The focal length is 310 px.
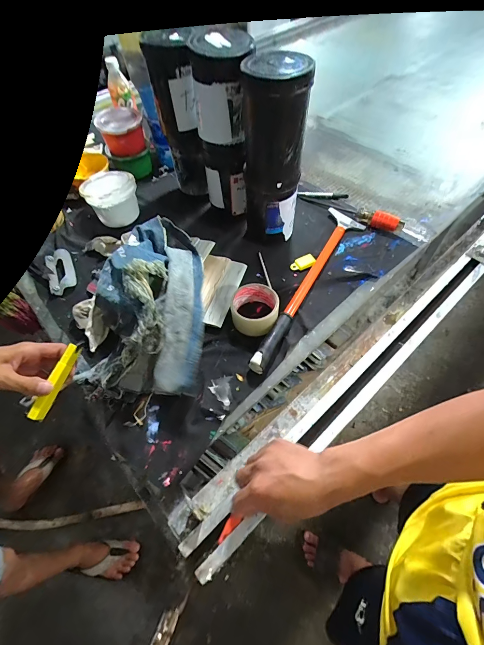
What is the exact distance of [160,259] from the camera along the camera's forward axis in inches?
20.95

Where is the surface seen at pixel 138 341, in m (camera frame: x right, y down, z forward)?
(-0.153, 0.028, 0.466)

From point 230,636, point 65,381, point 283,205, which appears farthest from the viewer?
point 230,636

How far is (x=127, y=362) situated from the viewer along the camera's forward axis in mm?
503

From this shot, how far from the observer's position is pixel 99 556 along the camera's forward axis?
41.18 inches

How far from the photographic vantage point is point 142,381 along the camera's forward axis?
512mm

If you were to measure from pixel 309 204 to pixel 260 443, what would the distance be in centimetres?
60.5

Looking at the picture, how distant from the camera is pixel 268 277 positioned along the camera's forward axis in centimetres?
66.1

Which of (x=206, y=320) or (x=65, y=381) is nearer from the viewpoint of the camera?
(x=65, y=381)

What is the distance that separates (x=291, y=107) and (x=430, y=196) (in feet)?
1.574

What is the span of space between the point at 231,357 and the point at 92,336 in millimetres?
263

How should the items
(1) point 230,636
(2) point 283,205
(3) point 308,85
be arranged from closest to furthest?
(3) point 308,85 → (2) point 283,205 → (1) point 230,636

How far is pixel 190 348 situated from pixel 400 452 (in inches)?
12.30

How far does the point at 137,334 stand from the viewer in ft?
1.530

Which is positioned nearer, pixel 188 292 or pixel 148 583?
pixel 188 292

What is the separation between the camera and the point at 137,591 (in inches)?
42.01

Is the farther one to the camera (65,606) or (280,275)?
(65,606)

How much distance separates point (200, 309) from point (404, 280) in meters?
1.480

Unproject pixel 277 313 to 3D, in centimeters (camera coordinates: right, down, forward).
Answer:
(6.4, -1.6, 56.9)

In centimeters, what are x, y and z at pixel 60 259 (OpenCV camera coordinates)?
(-40.3, -14.0, 69.7)

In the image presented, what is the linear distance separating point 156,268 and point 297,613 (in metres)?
1.196

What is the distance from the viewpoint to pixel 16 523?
1.160 m

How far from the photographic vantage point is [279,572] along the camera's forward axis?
1.053 meters
